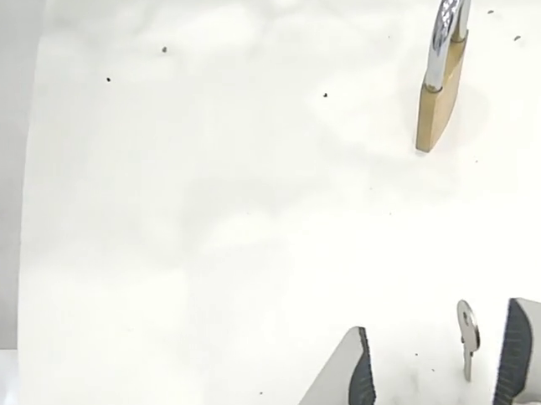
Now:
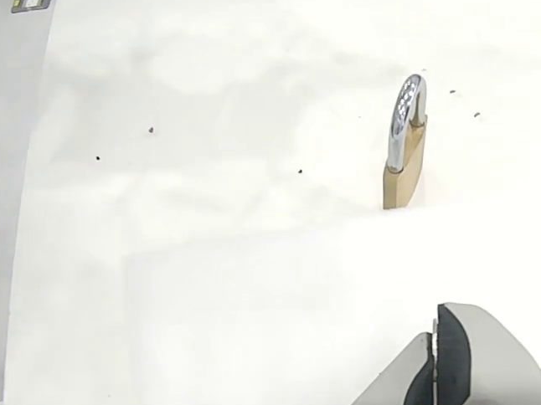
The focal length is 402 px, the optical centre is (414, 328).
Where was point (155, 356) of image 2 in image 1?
[174, 312]
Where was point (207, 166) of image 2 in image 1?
[221, 102]
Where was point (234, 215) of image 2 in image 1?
[252, 157]
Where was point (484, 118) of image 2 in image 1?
[530, 46]
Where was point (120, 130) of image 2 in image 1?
[125, 65]
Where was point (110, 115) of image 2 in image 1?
[115, 47]
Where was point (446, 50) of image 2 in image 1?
out of view
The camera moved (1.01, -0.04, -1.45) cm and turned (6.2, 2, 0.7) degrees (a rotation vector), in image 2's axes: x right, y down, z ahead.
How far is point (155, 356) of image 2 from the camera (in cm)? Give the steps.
In image 1: (174, 312)
Lens distortion: too large to triangulate
Depth by eye ≈ 17.4 cm
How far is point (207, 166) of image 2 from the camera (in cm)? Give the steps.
In image 1: (221, 102)
Lens distortion: too large to triangulate
Depth by eye ≈ 21.5 cm
